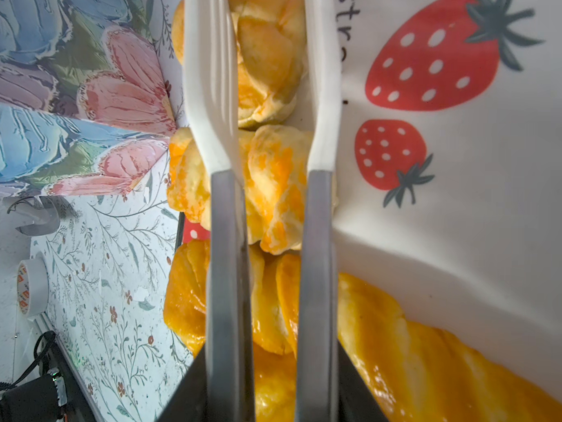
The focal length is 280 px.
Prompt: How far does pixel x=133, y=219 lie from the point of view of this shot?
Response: Estimated at 291mm.

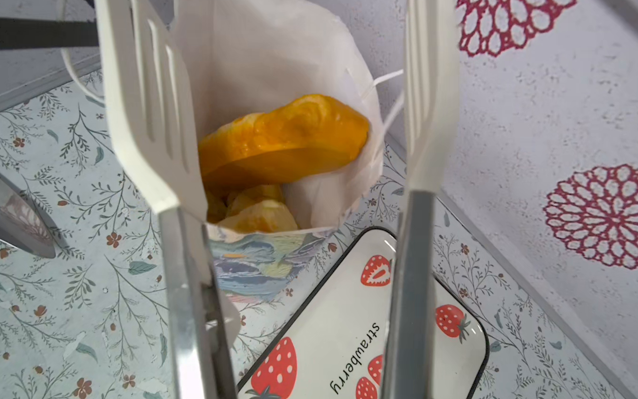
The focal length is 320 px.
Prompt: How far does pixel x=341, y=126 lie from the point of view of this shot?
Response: Estimated at 245mm.

